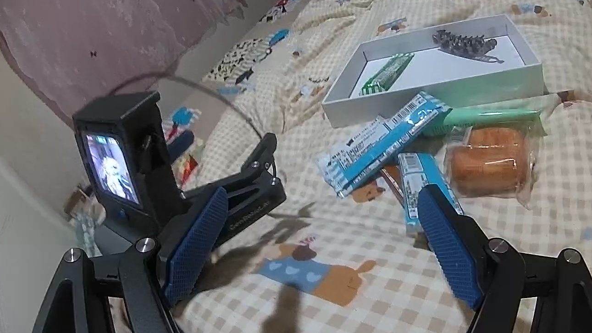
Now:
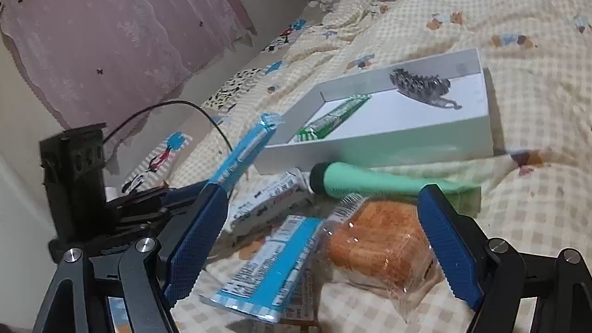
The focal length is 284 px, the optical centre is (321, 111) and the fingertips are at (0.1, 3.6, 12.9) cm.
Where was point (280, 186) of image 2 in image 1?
[374, 131]
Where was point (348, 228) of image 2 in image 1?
[468, 150]
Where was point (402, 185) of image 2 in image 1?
[491, 115]
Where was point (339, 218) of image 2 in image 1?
[460, 143]
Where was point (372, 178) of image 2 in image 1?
[466, 113]
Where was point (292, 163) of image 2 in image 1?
[367, 113]
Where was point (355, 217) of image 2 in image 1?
[471, 141]
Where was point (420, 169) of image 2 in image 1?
[492, 105]
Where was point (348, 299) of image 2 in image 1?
[483, 204]
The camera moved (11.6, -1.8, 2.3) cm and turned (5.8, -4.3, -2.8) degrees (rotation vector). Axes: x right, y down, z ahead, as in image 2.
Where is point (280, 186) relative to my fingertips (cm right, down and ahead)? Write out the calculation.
Match in image 1: (374, 131)
Lens distortion: small
Without the rotation = (374, 131) rotated by (-5.8, 4.3, 2.8) degrees = (395, 164)
Disparity in x = 395 - 280 = 115 px
Pixels from centre = 395 - 321 = 74 px
Depth = (focal length * move right - pixels from centre * move ahead) / disparity = (284 * 11.6 - 74 * 2.3) / 115 = (3294.4 - 170.2) / 115 = 3124.2 / 115 = 27.2 cm
Right of the camera: about -4.1 cm
Down from the camera: about 7.4 cm
Offset = (right, down, depth) - fingertips = (-4.1, 7.4, 27.2) - (0.1, 3.6, 12.9) = (-4.2, 3.8, 14.3) cm
Is that point where the fingertips would close? no
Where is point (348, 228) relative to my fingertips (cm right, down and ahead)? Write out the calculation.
Match in image 1: (468, 150)
Lens distortion: too large to triangulate
Depth: about 16.9 cm
Right of the camera: about 1.7 cm
Down from the camera: about 7.4 cm
Offset = (right, down, depth) - fingertips = (1.7, 7.4, 16.9) - (0.1, 3.6, 12.9) = (1.6, 3.8, 4.0) cm
Is that point where the fingertips would close? no
